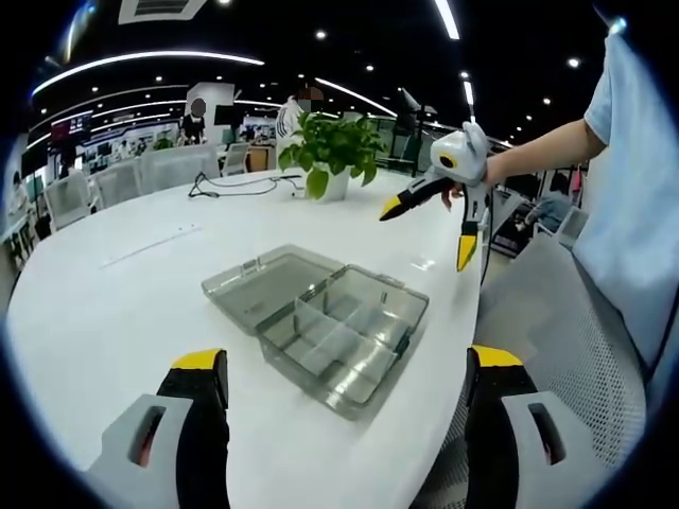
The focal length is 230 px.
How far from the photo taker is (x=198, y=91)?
334.7cm

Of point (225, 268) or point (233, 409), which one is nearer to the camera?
point (233, 409)

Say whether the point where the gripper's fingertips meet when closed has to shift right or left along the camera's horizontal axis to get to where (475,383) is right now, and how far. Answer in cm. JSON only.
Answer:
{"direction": "right", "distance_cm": 5.1}

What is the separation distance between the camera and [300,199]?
706 mm

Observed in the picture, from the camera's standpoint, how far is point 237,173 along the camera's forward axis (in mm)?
2646

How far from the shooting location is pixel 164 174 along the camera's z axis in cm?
76.4

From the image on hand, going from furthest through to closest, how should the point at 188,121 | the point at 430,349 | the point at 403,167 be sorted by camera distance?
the point at 188,121 → the point at 403,167 → the point at 430,349

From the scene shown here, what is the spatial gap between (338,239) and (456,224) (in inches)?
18.74

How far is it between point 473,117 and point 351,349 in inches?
227.37

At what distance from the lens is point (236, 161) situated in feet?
8.313

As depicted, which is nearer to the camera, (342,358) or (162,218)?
(342,358)

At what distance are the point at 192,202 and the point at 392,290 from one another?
0.698 m

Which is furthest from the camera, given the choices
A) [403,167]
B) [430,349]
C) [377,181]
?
[403,167]

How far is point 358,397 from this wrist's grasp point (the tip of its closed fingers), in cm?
9.5

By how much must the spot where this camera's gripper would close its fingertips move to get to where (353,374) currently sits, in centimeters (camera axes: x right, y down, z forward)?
(0.5, 6.1, 8.2)

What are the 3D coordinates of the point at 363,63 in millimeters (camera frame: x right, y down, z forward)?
(365, -3835, 3286)

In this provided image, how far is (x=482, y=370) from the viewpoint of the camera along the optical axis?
0.075 meters

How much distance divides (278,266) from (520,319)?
35.0 centimetres

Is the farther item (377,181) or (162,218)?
(377,181)

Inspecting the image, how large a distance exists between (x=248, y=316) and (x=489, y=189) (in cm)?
37.0

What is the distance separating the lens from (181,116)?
346.7 cm

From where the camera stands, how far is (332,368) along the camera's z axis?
20.2 cm

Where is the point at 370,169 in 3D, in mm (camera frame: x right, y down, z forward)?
(82, -270, 680)

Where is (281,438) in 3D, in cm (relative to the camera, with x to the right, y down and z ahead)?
(-5.1, 14.9, 12.9)

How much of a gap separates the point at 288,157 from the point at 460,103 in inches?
203.98

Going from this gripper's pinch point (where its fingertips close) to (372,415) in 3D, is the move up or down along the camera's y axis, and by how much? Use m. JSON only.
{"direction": "down", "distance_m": 0.085}

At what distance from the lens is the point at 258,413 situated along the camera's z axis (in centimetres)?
14.5
